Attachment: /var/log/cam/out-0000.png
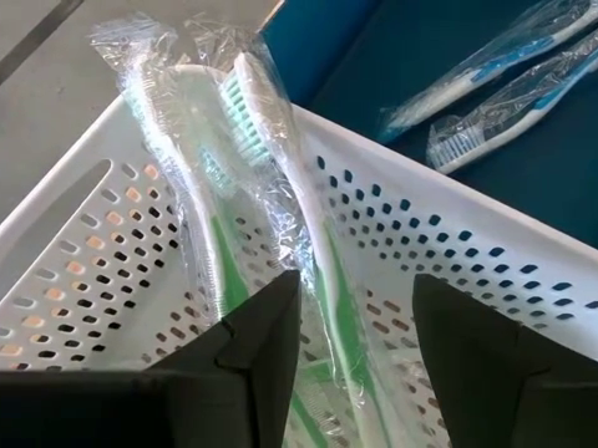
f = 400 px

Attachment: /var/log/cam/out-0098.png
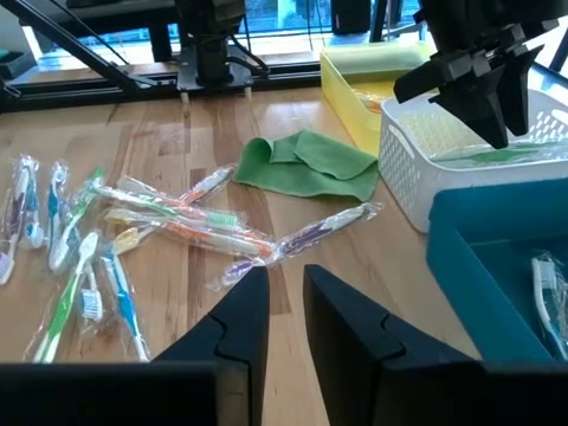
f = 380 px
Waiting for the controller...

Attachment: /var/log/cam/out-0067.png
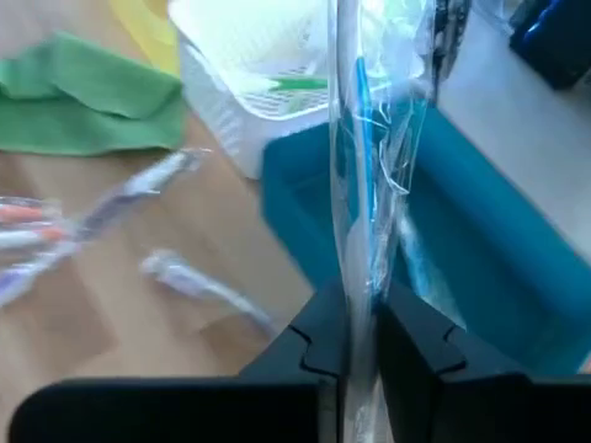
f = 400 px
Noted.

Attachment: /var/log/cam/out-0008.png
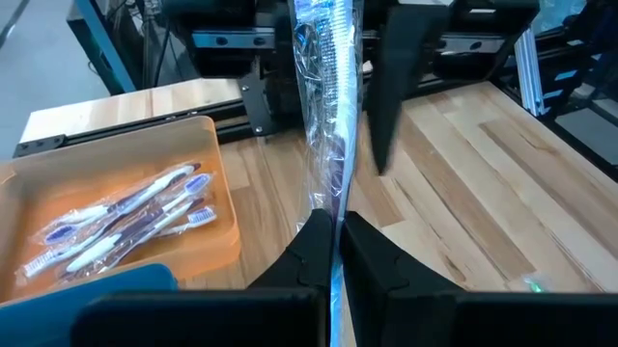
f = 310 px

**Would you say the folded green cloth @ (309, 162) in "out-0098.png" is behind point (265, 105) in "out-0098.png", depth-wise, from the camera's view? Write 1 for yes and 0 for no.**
0

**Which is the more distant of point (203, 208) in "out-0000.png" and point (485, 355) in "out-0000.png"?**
point (203, 208) in "out-0000.png"

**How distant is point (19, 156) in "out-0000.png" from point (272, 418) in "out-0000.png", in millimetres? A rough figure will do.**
around 1490 mm

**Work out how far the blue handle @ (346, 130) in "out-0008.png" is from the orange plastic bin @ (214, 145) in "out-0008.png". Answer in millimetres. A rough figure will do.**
around 316 mm

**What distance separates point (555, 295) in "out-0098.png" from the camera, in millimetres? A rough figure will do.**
around 327 mm

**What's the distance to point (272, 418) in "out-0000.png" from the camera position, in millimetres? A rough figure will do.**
around 73 mm

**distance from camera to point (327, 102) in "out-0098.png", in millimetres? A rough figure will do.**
around 626 mm

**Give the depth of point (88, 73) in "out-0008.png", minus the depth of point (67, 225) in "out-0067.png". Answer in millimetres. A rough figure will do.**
1873 mm

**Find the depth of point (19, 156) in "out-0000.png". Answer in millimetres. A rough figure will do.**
around 1275 mm

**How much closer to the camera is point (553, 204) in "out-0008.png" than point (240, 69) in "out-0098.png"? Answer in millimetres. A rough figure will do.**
281 mm

